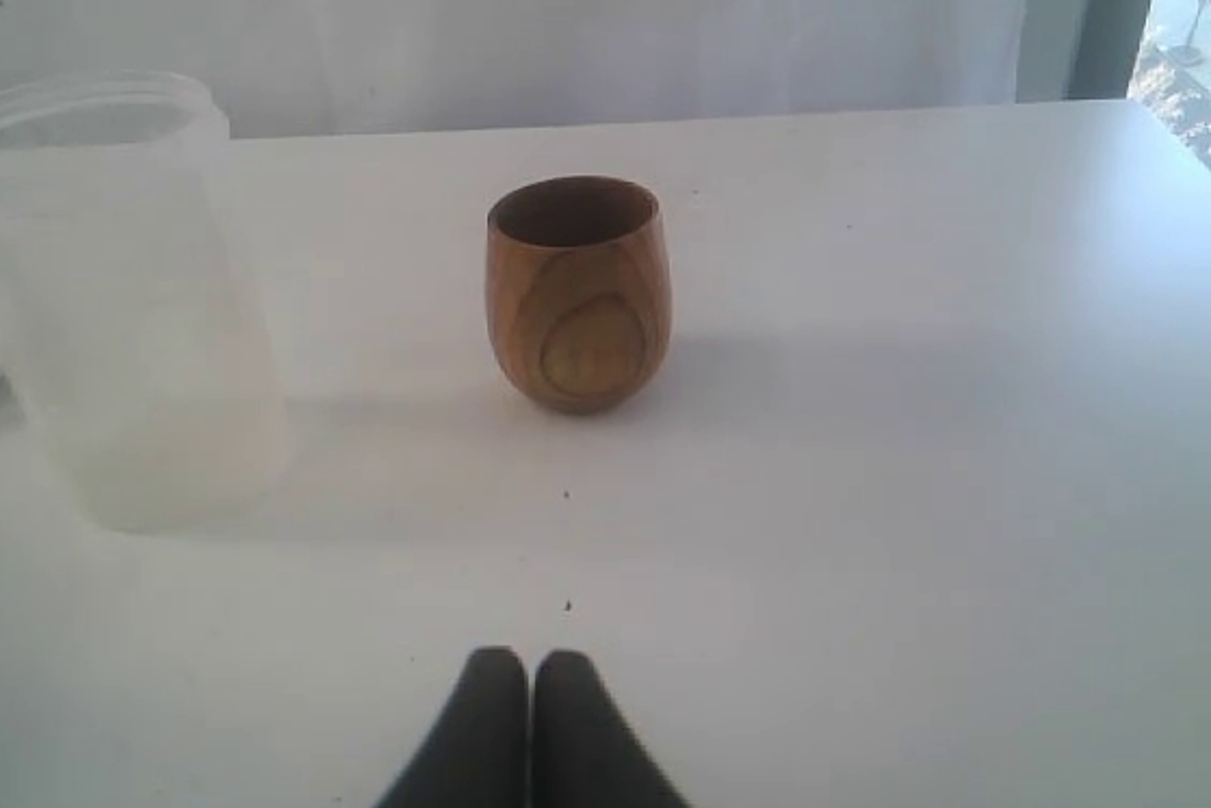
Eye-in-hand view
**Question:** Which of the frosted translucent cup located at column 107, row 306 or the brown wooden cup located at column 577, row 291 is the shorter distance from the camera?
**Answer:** frosted translucent cup

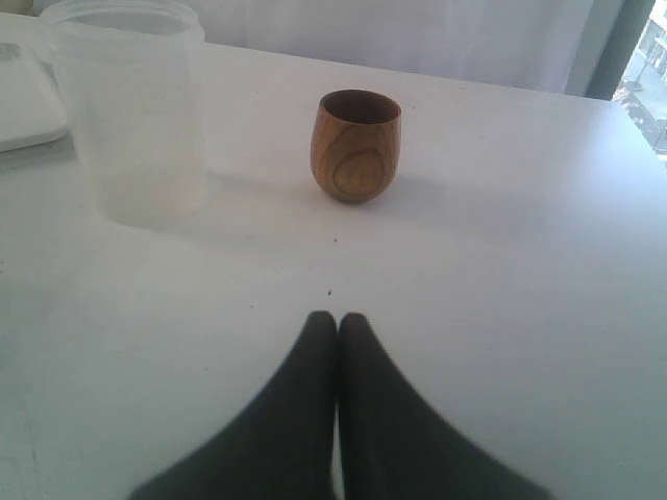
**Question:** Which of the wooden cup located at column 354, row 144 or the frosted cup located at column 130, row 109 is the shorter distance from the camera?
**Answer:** frosted cup

